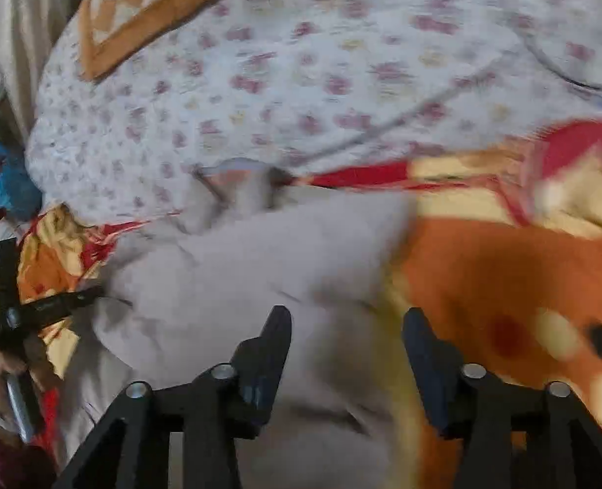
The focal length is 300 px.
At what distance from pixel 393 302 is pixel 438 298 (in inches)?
1.30

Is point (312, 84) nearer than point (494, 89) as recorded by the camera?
No

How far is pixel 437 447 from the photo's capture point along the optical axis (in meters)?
0.13

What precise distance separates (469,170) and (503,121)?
0.08 m

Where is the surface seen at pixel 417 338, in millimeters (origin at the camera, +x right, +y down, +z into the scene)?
(39, 32, 95)

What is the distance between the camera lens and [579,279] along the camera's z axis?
0.15m

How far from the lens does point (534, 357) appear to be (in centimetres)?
13.8

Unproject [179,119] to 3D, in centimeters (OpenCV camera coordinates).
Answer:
(-19.7, -19.1, 42.2)

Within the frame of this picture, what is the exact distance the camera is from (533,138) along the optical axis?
227 mm

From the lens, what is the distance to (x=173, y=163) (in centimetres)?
44.7

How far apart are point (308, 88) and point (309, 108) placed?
0.085ft

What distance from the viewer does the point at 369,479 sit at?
0.13 m

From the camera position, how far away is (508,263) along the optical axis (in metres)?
0.19

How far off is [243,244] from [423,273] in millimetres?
163

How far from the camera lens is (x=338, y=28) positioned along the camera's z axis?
311 millimetres

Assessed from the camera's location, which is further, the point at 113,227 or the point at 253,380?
the point at 113,227

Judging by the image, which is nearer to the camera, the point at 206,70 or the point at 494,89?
the point at 494,89

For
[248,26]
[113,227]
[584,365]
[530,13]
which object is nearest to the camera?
[584,365]

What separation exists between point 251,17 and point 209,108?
14.6 centimetres

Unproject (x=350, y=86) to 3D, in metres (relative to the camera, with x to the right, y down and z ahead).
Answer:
(0.053, -0.185, 0.318)

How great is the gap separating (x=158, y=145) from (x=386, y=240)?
1.342 feet

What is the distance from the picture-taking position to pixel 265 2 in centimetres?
32.1

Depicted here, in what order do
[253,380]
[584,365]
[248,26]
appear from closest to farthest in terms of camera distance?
[253,380], [584,365], [248,26]
